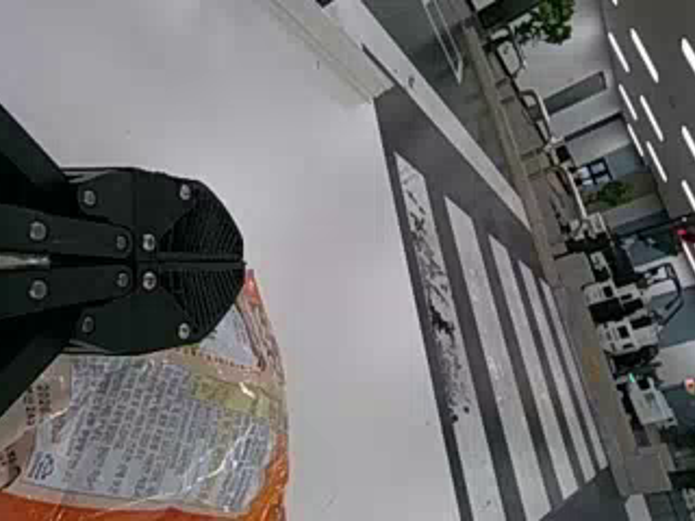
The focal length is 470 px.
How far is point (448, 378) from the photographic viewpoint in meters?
2.452

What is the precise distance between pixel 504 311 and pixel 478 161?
1.982 m

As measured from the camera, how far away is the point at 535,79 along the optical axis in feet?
40.484

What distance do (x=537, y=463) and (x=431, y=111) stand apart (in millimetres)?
2923

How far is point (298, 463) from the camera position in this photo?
339mm

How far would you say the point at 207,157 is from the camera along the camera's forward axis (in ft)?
1.261

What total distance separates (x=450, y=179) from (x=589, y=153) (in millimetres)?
12780

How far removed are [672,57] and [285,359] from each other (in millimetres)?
8761

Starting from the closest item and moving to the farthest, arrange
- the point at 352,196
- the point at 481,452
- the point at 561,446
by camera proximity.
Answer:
the point at 352,196 → the point at 481,452 → the point at 561,446

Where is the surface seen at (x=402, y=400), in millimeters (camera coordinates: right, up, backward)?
(58, -144, -482)

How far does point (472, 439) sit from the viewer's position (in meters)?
2.419

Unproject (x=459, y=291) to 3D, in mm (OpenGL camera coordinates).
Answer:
(740, -208, -3058)

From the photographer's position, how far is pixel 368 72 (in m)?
0.676

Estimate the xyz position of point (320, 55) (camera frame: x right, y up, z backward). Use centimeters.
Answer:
(-3.5, 27.1, -62.4)

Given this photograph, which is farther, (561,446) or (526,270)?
(526,270)

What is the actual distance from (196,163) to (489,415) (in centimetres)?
272.5

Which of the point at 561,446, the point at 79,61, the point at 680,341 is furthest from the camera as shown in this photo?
the point at 680,341

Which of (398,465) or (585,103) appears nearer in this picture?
(398,465)

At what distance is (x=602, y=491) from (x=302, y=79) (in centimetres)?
530.1

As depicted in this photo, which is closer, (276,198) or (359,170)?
(276,198)

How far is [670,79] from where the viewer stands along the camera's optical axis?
24.148 ft

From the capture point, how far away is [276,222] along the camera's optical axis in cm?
42.4

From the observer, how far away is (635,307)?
27.806 ft
